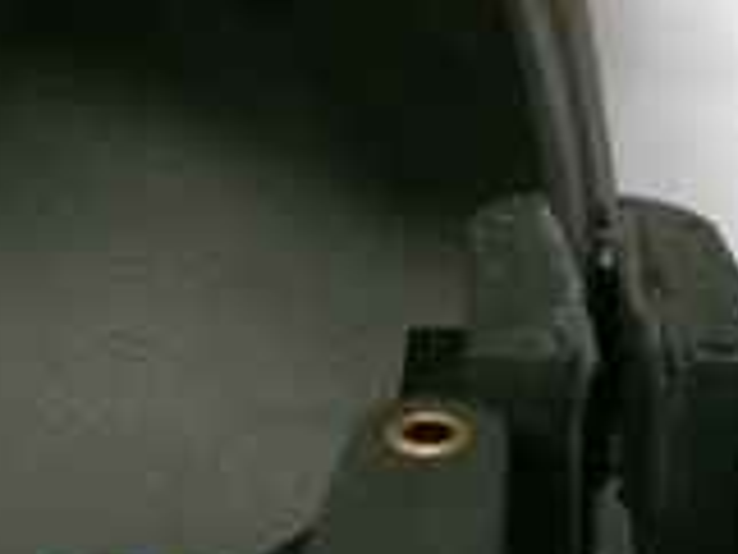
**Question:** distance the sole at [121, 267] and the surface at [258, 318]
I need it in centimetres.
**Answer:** Close to 2.4 cm.

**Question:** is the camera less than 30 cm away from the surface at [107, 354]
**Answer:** Yes

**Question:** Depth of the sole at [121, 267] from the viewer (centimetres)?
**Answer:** Estimated at 14.9 cm.

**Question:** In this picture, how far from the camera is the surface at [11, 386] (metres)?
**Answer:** I'd estimate 0.141 m.

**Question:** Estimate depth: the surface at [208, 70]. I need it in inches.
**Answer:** It's 6.5 in away.

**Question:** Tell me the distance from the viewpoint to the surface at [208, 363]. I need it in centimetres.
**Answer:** Maybe 13.6 cm.

